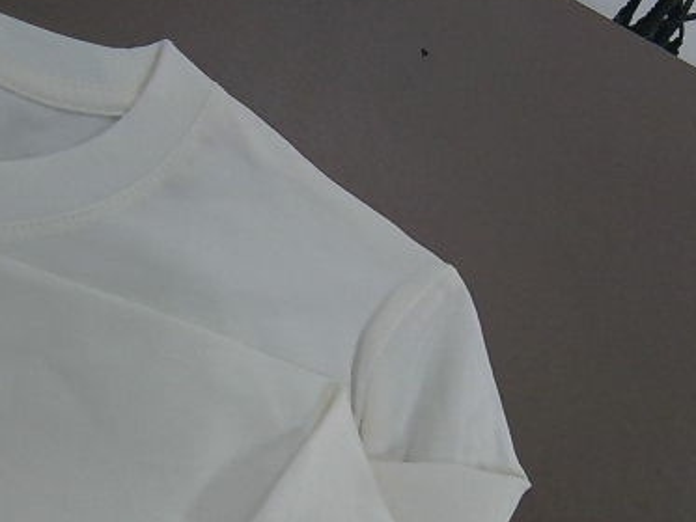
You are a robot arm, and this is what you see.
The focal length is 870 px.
more remote of the spot at (685,265) and the spot at (135,506): spot at (685,265)
the spot at (521,66) z distance from camera (cm): 42.6
estimated depth of the spot at (543,226) (cm): 39.3
sensor-to-spot at (303,36) distance (cm): 36.6
direct distance the spot at (521,66)–the spot at (303,36) (cm): 11.8
depth of the spot at (312,461) (cm): 28.6
straight-line distance the spot at (135,506) to the spot at (25,27) (cm): 16.8
